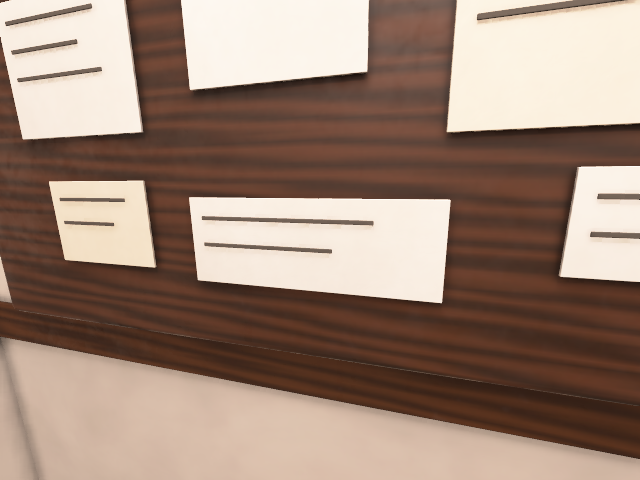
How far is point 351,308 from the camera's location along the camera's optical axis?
41.1 cm

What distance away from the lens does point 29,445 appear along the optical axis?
0.845m

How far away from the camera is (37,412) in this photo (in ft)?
2.624

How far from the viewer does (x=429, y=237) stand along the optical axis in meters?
0.355

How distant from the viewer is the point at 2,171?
53.6cm

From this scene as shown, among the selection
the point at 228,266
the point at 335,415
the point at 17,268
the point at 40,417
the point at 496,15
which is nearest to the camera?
the point at 496,15

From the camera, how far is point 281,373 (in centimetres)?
53.8

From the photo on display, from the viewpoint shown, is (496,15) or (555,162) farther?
(555,162)

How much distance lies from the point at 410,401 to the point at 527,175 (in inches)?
15.01

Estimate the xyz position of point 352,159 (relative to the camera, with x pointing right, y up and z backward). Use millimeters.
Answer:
(41, 101, -368)

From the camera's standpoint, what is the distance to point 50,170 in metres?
0.504

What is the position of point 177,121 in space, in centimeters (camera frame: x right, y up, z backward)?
(-20.5, 17.1, -42.1)

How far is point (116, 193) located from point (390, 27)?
1.504 ft

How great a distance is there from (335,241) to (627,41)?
34.5cm

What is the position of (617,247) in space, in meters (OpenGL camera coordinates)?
(0.313, -0.008, -0.308)

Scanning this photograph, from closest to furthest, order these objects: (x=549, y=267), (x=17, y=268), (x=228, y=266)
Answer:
(x=549, y=267) < (x=228, y=266) < (x=17, y=268)

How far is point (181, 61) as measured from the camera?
1.312 ft

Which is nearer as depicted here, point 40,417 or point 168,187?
point 168,187

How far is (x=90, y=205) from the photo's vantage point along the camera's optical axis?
0.487 m

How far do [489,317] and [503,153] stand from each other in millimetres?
197

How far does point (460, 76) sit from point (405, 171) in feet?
0.365

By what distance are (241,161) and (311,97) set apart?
0.419ft

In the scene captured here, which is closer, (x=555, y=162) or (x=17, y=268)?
(x=555, y=162)
